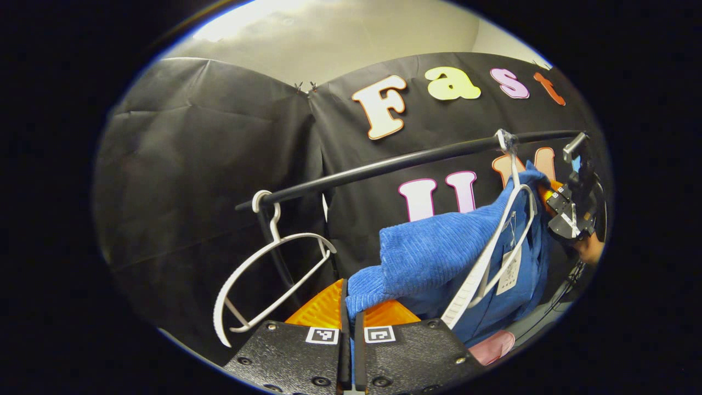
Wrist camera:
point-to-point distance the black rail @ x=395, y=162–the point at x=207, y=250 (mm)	423
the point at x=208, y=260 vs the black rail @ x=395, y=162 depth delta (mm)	81
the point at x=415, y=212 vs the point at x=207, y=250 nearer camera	point at x=207, y=250
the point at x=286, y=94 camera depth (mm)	688
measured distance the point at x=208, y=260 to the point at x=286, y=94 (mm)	863
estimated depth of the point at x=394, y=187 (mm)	720
